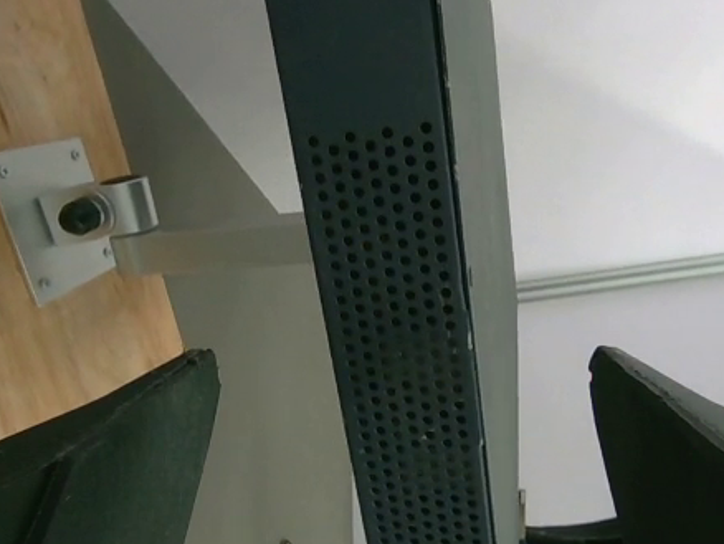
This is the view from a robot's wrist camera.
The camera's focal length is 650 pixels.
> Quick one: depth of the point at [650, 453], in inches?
It's about 4.3in away.
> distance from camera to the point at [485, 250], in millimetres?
The point at [485, 250] sits about 231mm away.
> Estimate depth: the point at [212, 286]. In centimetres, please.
Estimated at 68.2cm.
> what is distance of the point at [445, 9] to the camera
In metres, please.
About 0.160m.
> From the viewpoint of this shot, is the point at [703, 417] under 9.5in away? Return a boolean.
true
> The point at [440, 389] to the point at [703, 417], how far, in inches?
Looks like 3.7in.
